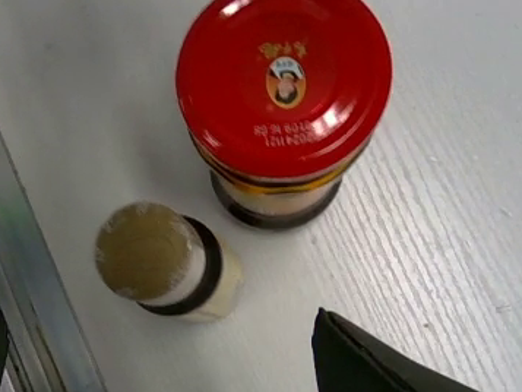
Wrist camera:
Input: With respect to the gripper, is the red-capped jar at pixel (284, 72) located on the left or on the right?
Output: right
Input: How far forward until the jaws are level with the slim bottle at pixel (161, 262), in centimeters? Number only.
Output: 1.6
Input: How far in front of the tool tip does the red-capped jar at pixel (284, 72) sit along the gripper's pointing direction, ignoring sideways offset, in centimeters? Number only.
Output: 7.2
